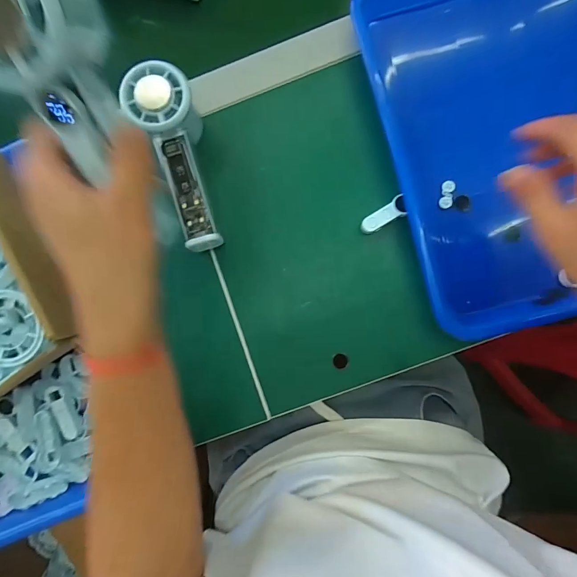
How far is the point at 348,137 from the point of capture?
34.0cm

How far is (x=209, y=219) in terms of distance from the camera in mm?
302

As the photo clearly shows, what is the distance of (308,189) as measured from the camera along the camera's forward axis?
334 millimetres

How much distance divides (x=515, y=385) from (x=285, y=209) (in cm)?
84.2

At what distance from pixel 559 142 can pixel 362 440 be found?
0.990ft

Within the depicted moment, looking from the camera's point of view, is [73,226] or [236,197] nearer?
[73,226]

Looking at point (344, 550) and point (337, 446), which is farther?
point (337, 446)

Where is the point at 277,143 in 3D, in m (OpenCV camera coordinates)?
(-0.011, -0.143, 0.336)

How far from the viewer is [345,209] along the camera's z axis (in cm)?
33.1

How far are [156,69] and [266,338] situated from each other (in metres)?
0.245

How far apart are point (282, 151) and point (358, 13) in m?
0.135

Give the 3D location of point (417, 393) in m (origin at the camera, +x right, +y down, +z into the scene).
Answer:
(0.147, 0.119, 0.387)

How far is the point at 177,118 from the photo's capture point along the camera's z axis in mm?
283

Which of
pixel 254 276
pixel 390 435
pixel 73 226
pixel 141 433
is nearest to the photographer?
pixel 73 226

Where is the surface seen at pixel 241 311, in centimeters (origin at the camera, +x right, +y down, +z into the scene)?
(-4.5, 2.2, 32.4)

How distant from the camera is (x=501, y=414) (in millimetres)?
893

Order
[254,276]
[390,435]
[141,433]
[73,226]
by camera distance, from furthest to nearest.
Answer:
[390,435] → [254,276] → [141,433] → [73,226]

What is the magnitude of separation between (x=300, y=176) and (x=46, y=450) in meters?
0.346

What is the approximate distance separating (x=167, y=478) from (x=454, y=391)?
345 millimetres

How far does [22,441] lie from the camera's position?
31.9 cm

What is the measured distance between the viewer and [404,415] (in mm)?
379

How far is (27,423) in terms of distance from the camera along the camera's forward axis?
31.5 cm

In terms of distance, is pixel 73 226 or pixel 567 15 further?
pixel 567 15
